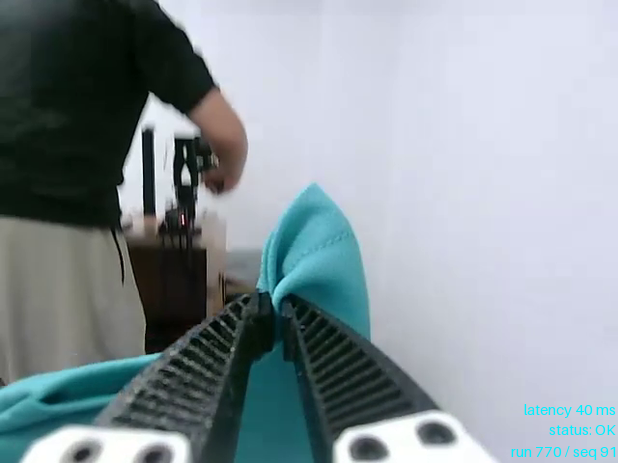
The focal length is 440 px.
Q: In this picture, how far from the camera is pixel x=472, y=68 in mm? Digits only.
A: 852
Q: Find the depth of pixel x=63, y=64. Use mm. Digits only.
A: 629
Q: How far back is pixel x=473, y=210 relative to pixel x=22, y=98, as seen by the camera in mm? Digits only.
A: 228
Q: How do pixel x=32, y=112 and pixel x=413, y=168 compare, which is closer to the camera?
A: pixel x=32, y=112
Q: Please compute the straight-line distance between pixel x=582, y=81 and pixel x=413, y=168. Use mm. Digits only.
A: 438
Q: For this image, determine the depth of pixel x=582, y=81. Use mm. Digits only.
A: 636
